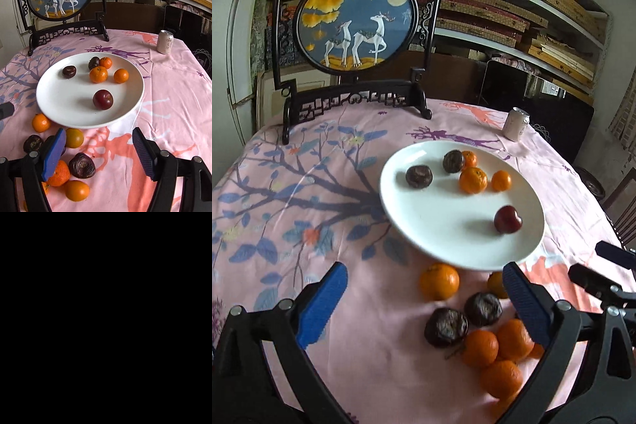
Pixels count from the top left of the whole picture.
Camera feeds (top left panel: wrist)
Operator: What's the actual width across the red plum at <102, 99>, in mm? Number only.
Robot: 40
Operator: Camera distance of the red plum at <102, 99>, in mm? Number only.
Robot: 230
Operator: Using depth, how far is the red plum at <102, 99> from the white plate at <54, 92>, in mm? Number only.
Robot: 138
